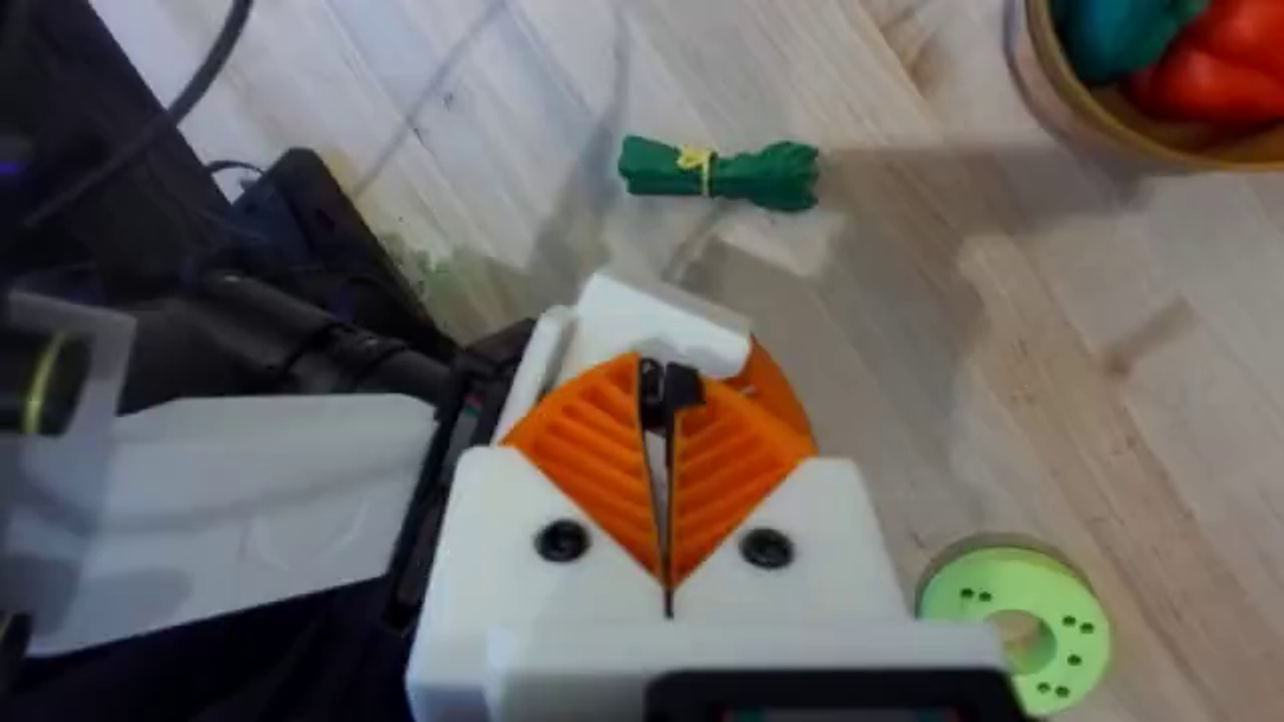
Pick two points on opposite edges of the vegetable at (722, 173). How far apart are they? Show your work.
Physical size ≈ 9.7 cm
Endpoints: (618, 170), (817, 177)
Apparent size = √((817 − 618)² + (177 − 170)²) = 199 px
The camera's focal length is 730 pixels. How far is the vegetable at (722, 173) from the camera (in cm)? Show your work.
Depth = focal length × physical size / apparent size = 730 × 9.7 / 199 = 35.6 cm
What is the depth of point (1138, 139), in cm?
24.6
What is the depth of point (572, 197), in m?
0.402
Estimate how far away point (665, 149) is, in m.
0.368
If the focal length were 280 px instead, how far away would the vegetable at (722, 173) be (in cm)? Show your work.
Depth = focal length × physical size / apparent size = 280 × 9.7 / 199 = 13.6 cm
